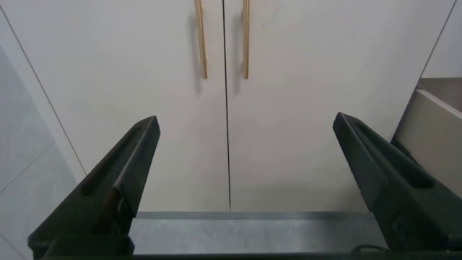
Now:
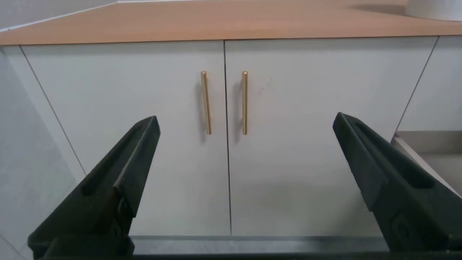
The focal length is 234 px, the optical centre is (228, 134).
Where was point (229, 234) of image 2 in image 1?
[228, 210]
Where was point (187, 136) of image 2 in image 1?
[180, 86]
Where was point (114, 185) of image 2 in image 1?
on the gripper
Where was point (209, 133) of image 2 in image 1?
[205, 77]
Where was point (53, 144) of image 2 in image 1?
[30, 96]
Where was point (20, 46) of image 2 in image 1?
out of view
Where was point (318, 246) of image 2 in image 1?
[324, 225]
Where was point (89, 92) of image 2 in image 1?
[67, 29]
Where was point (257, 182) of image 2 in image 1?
[259, 144]
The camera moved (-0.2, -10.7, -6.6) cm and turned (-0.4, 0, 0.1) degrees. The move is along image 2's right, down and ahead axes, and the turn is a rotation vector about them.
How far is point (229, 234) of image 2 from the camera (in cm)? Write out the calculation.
Same point in image 1: (228, 210)
Lens distortion: small
Without the rotation = (228, 210) rotated by (0.4, 0, -0.1) degrees = (228, 208)
Disparity in y = 208 - 234 = -26 px
Pixels from centre = 208 - 134 = 74 px
Depth = (focal length · move down - pixels from centre · move ahead) / disparity = (234 · (-10.7) - 74 · (-6.6)) / (-26) = (-2503.8 - (-488.4)) / (-26) = -2015.4 / (-26) = 77.5 cm
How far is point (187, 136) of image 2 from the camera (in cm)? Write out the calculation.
Same point in image 1: (180, 86)
Lens distortion: small
Without the rotation = (180, 86) rotated by (0.4, 0, -0.1) degrees = (180, 84)
Disparity in y = 84 - 136 = -52 px
Pixels from centre = 84 - 134 = -50 px
Depth = (focal length · move down - pixels from centre · move ahead) / disparity = (234 · (-10.7) - (-50) · (-6.6)) / (-52) = (-2503.8 - 330) / (-52) = -2833.8 / (-52) = 54.5 cm
